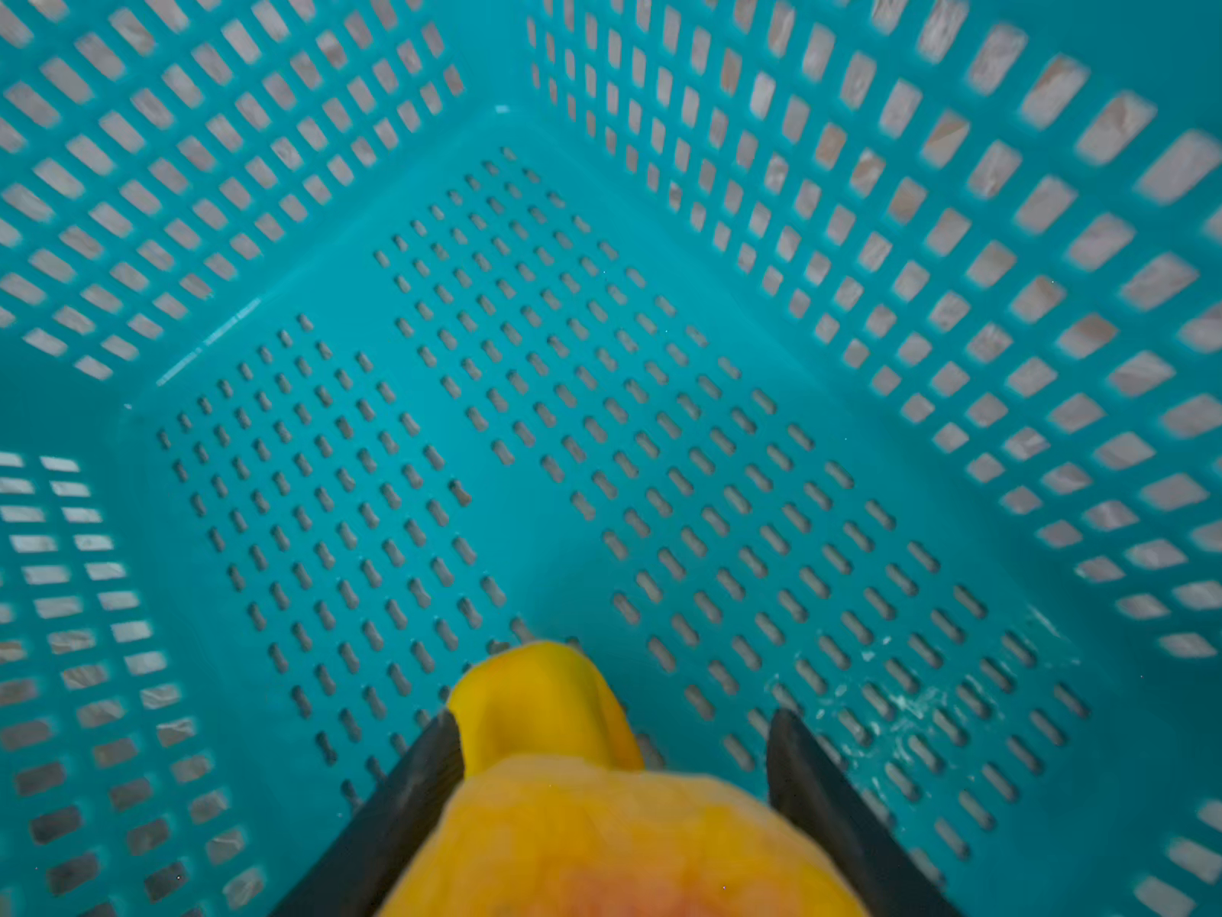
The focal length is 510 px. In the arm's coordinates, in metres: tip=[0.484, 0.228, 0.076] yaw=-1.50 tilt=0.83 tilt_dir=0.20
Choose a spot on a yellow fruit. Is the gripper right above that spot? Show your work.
Yellow fruit: pixel (543, 698)
Where the gripper would land: (632, 709)
Offset right in the picture ≈ -0.017 m
Offset up in the picture ≈ 0.005 m
Picture right, in the arm's axes = (cos(yaw), sin(yaw)) = (cos(-1.50), sin(-1.50)) = (0.071, -0.997)
Picture up, in the arm's axes = (-sin(yaw), cos(yaw)) = (0.997, 0.071)
Move = offset right · picture right + offset up · picture up = -0.017 · (0.071, -0.997) + 0.005 · (0.997, 0.071) = (0.004, 0.017) m
Target = tip + move = (0.484, 0.228) + (0.004, 0.017) = (0.488, 0.245) m
Length of the move = √(0.004² + 0.017²) = 0.017 m
Lined up (within 0.02 m)? 0.017 < 0.02, so yes
